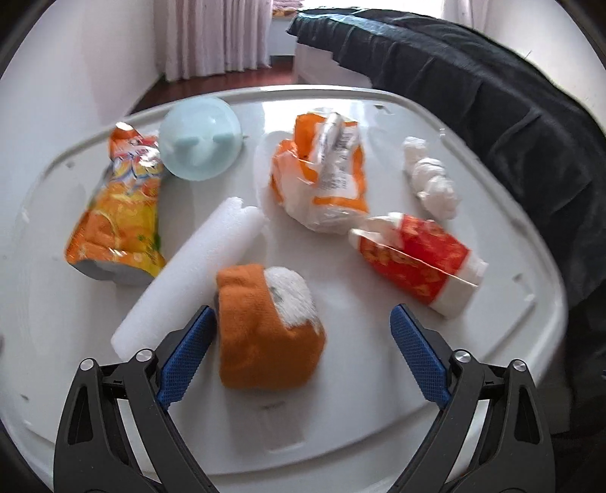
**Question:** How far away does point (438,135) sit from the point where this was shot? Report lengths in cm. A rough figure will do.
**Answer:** I'd say 27 cm.

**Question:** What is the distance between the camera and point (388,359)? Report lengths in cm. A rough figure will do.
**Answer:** 11 cm.

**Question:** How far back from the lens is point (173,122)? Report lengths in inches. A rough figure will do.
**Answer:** Point (173,122) sits about 5 in away.

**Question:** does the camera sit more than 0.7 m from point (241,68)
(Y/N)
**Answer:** Y.

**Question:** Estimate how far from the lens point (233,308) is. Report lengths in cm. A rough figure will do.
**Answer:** About 8 cm from the camera.

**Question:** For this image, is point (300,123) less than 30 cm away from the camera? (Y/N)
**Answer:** Y.

